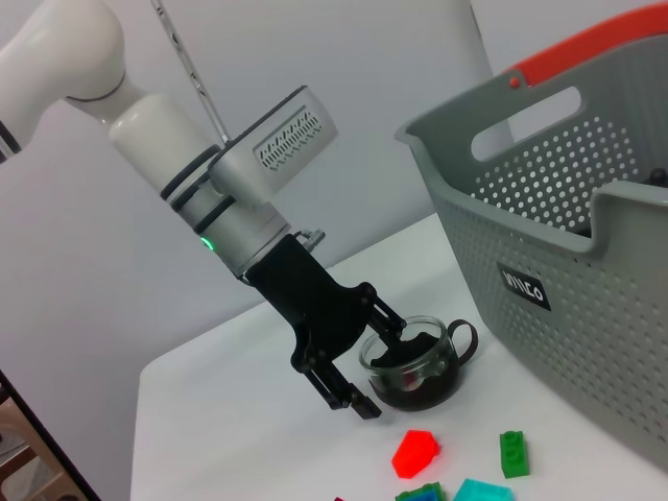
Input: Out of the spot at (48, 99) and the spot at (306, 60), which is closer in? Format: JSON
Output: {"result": "spot at (48, 99)"}
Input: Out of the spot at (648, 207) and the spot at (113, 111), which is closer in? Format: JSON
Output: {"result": "spot at (648, 207)"}
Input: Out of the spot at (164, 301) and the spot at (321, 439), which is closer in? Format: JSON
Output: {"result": "spot at (321, 439)"}
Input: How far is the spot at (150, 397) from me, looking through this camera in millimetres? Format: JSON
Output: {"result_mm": 731}
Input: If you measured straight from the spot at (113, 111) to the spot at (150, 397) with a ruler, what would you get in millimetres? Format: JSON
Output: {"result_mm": 385}
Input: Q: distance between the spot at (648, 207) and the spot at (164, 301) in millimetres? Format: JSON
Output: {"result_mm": 674}
